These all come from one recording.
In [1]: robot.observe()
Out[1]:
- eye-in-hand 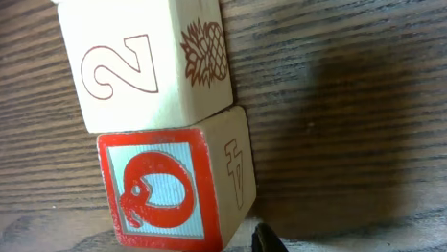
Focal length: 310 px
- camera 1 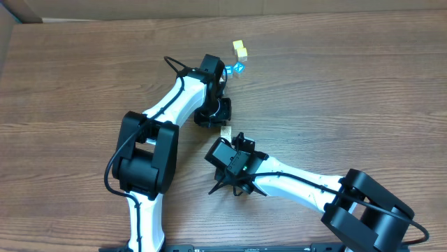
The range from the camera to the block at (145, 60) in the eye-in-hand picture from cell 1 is 6.5 centimeters.
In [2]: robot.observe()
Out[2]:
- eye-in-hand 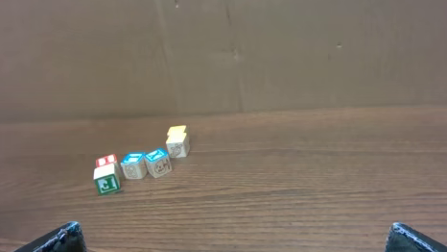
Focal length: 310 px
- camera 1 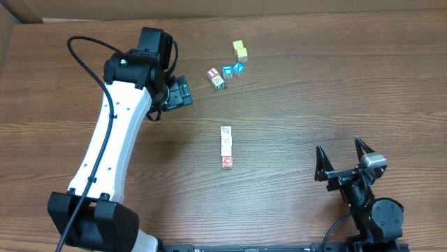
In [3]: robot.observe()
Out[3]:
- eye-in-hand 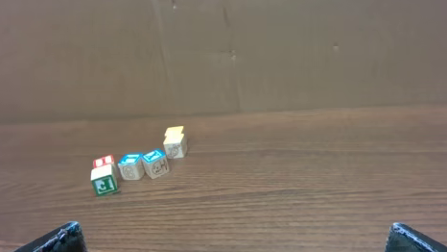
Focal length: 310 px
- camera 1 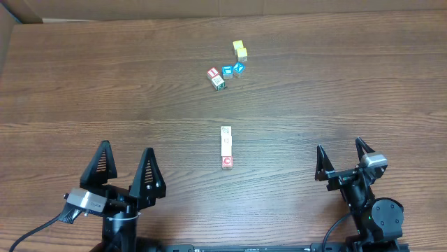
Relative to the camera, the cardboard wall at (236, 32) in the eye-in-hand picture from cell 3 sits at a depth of 58.3 centimeters.
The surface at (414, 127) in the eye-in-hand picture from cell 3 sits 48.6 centimeters from the camera.
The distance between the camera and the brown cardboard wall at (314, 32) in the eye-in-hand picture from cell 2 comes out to 54.5 centimeters.
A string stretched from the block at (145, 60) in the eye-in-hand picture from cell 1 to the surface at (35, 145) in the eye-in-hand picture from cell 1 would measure 9.0 centimeters.
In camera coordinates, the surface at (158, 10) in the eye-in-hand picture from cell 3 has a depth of 60.4 centimeters.
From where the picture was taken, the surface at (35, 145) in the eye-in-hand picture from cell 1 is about 12.8 centimeters away.
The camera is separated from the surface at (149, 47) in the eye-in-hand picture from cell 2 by 64.8 centimeters.
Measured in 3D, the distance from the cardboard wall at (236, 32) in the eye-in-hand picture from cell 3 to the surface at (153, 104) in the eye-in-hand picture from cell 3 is 25.3 centimeters.
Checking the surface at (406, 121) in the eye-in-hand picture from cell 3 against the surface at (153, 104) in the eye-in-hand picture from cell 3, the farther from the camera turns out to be the surface at (153, 104) in the eye-in-hand picture from cell 3.
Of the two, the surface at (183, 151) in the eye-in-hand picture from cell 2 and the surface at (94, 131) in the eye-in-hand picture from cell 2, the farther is the surface at (94, 131) in the eye-in-hand picture from cell 2.
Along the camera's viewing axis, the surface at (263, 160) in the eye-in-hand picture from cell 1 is 9.6 centimeters out.
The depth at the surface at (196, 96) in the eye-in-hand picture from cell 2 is 66.7 centimeters.
